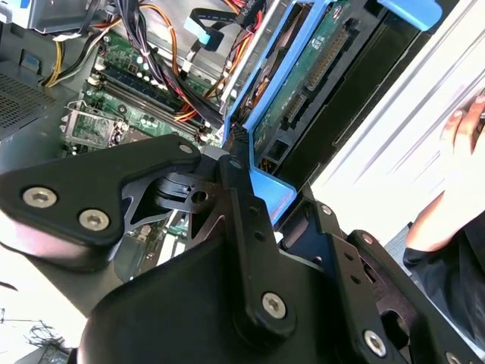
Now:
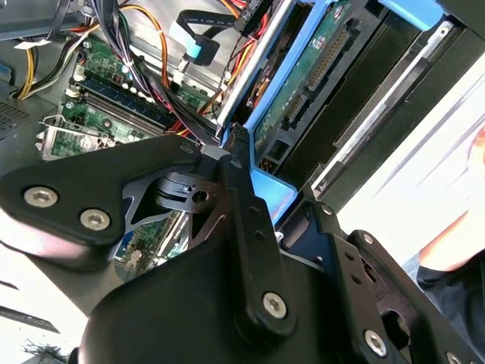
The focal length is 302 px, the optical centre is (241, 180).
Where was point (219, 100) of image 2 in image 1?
[221, 87]
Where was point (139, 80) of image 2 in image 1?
[154, 68]
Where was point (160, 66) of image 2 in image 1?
[170, 58]
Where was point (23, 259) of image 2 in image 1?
on the gripper
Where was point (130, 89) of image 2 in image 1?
[144, 77]
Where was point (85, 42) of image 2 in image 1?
[105, 37]
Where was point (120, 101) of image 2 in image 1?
[135, 87]
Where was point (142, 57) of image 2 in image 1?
[156, 48]
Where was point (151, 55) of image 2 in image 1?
[162, 48]
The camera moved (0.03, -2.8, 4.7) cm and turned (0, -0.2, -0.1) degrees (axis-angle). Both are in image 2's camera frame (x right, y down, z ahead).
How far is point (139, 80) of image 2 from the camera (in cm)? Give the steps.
In image 1: (154, 68)
Lens distortion: small
Corrected for the turn = (154, 68) rotated by (0, 0.2, 0.1) degrees = (155, 68)
Disparity in x = 155 - 139 = 16 px
Pixels from centre = 155 - 241 = -86 px
Depth = (focal length * move right - pixels from centre * move ahead) / disparity = (302 * 0.03 - (-86) * 4.7) / 16 = (9.06 - (-404.2)) / 16 = 413.26 / 16 = 25.8 cm
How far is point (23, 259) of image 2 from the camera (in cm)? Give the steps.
In image 1: it moves with the camera, so can't triangulate
Depth by eye ~ 6.2 cm
